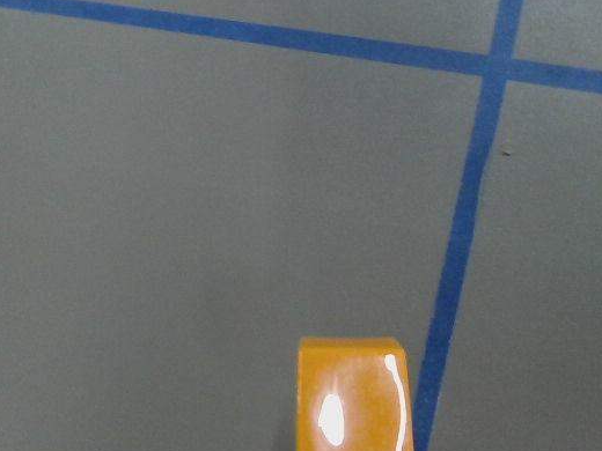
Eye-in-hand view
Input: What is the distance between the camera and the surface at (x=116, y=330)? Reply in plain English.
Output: The surface at (x=116, y=330) lies at roughly 259 mm from the camera.
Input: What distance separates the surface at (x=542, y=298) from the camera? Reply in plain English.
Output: From where the picture was taken, the surface at (x=542, y=298) is about 222 mm away.
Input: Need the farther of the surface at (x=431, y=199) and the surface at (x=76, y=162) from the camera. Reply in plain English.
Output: Of the surface at (x=431, y=199) and the surface at (x=76, y=162), the more remote from the camera is the surface at (x=76, y=162).
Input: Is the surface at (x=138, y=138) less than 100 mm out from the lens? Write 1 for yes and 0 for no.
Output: 0
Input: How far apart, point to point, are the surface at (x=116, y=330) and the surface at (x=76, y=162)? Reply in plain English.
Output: The segment joining the surface at (x=116, y=330) and the surface at (x=76, y=162) has a length of 88 mm.
